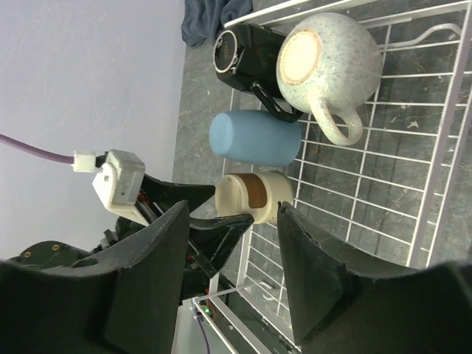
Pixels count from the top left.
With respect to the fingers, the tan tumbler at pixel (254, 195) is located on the right.
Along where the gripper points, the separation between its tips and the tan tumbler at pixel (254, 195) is 13 centimeters.
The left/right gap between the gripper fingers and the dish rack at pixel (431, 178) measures 14 centimeters to the right.
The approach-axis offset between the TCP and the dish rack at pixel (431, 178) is 5 centimeters.
